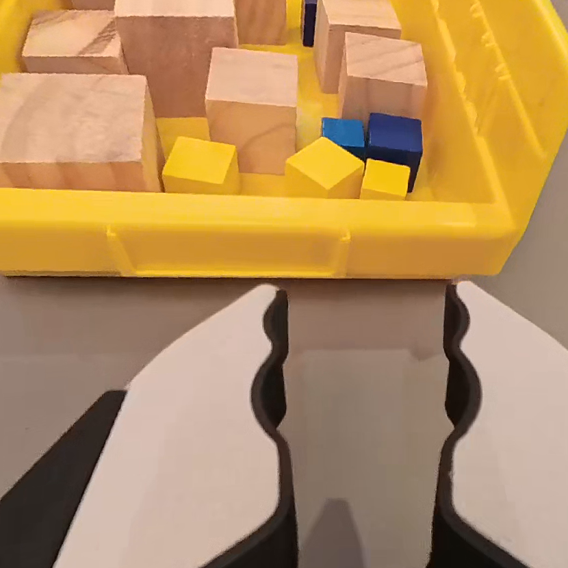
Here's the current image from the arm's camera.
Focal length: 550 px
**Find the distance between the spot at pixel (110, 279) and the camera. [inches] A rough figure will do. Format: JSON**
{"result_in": 9}

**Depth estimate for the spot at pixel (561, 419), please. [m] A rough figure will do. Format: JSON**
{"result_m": 0.08}

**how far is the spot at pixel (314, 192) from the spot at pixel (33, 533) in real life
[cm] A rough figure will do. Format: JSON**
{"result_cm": 19}

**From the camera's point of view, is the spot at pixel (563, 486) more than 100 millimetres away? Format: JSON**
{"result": false}

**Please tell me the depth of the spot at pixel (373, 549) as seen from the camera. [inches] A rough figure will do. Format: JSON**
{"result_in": 7}

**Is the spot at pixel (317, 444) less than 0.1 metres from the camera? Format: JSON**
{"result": false}

